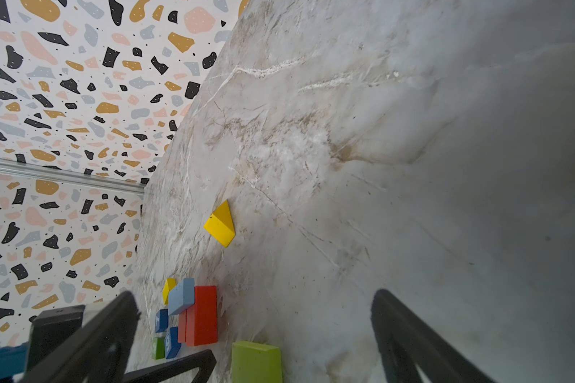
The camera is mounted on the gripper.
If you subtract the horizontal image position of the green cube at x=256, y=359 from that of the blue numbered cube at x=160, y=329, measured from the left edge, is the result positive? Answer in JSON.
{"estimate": "no"}
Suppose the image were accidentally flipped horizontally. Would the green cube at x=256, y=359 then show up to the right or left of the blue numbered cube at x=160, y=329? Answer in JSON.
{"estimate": "left"}
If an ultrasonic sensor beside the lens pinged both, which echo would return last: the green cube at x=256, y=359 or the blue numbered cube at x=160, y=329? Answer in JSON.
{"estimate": "the blue numbered cube"}
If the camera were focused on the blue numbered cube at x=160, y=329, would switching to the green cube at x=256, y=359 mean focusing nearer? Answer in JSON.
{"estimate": "yes"}
